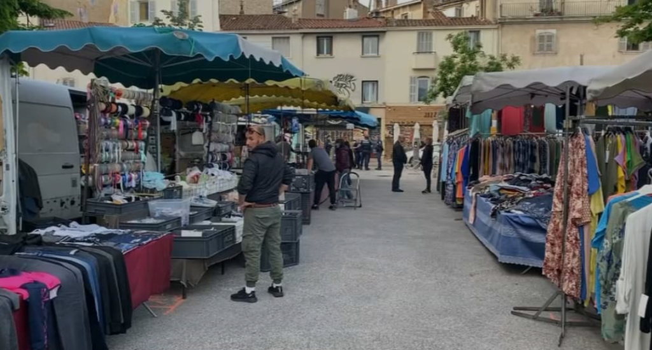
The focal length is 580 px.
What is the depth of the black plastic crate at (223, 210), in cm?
746.9
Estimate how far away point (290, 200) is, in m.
8.883
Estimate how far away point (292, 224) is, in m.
6.938
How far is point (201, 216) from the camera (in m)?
7.000
